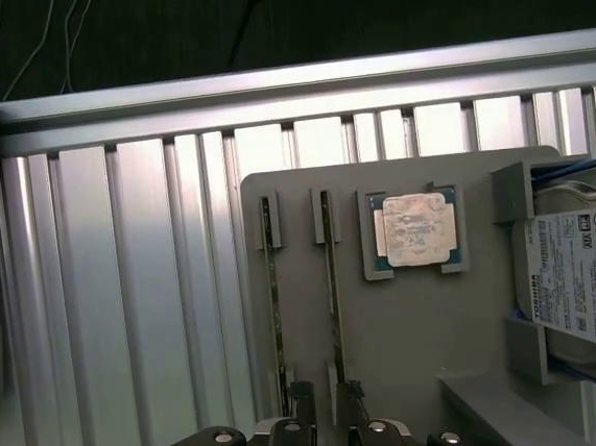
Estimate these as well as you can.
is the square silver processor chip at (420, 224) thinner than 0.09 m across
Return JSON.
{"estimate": true}
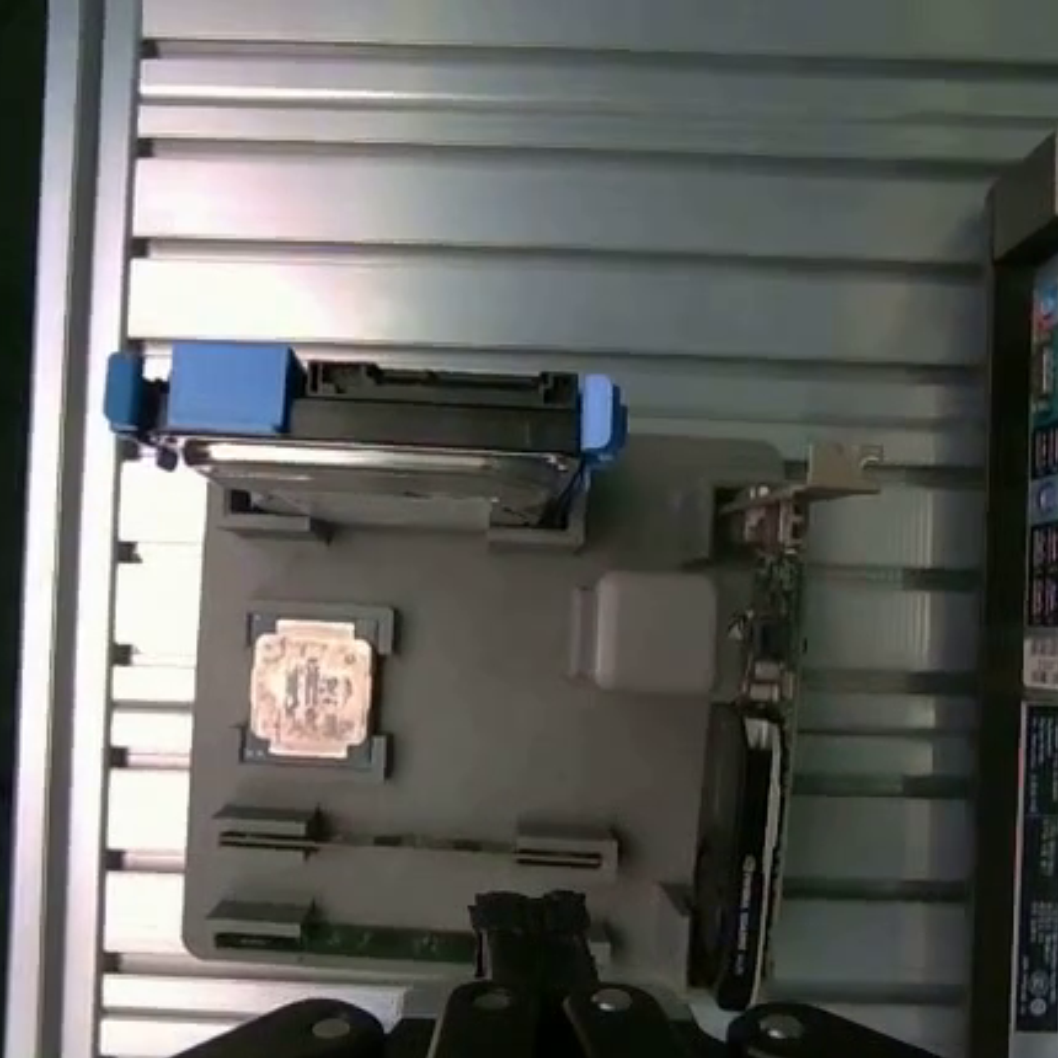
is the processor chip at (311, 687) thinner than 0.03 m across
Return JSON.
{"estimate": false}
